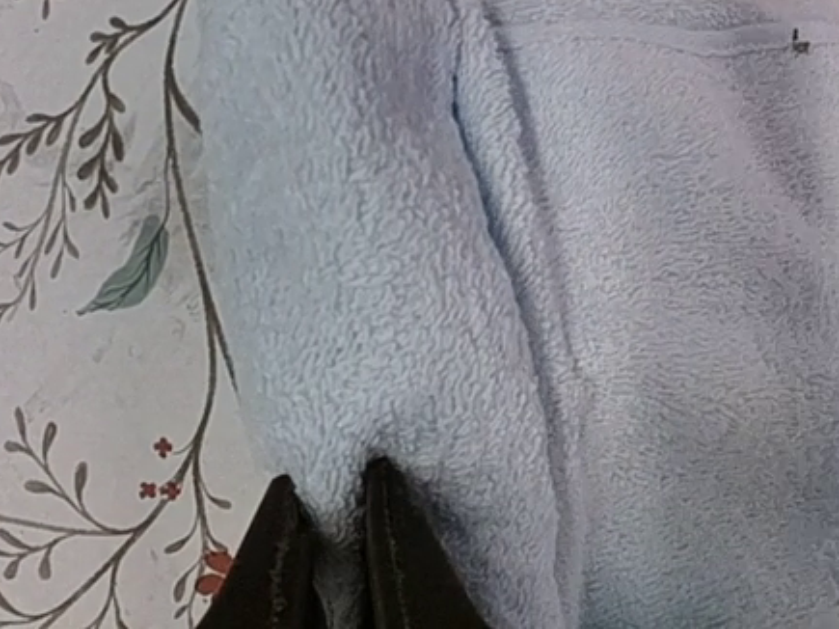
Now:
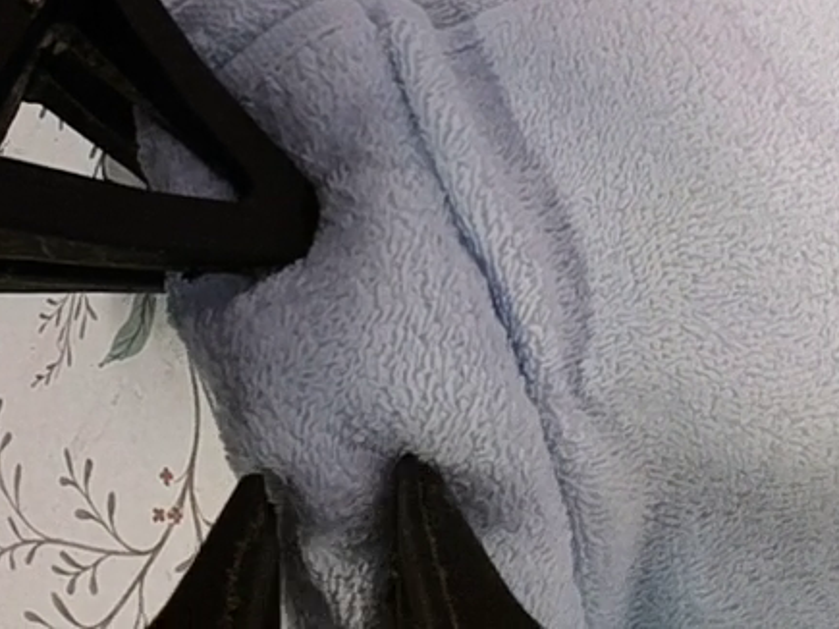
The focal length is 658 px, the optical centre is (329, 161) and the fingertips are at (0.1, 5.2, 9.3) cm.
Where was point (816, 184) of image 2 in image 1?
[765, 233]
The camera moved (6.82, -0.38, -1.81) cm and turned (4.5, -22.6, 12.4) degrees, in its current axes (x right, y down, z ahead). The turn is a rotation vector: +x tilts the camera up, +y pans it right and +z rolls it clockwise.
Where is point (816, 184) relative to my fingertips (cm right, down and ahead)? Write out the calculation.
Match in image 1: (765, 233)
Lens distortion: too large to triangulate
Depth by eye ≈ 9.6 cm
Right of the camera ≈ 8.7 cm
Down from the camera ≈ 0.4 cm
From the fingertips = (right, down, depth) - fingertips = (8.7, 0.4, 9.6) - (0.1, 5.2, 9.3) = (8.6, -4.8, 0.3) cm
Between the fingers? no
